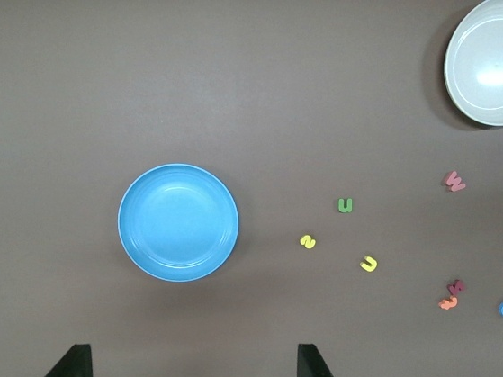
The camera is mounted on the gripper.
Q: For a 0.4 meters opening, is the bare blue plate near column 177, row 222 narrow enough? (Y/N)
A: Y
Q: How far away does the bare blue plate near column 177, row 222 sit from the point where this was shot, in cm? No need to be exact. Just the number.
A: 59
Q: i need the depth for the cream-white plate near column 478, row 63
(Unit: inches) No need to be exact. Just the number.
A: 22
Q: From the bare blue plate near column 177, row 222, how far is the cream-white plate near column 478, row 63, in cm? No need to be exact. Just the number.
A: 55
